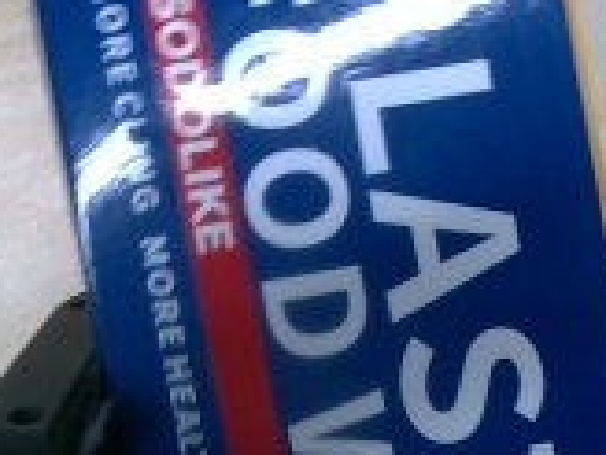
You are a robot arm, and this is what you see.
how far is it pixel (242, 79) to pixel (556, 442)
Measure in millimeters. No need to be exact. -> 47 mm
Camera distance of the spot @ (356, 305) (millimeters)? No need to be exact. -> 78 mm
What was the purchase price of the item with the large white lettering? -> The purchase price cannot be determined from the photo.
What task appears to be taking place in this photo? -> The camera appears to be positioned close to a printed package, possibly to pick it up or handle it, although the exact task is unclear.
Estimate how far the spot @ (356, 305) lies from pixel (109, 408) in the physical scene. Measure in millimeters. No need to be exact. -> 26 mm
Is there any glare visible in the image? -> Yes, bright glare reflects off the glossy printed surface and obscures some of the lettering.
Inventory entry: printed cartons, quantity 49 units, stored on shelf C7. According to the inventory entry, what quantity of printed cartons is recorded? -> 49 units
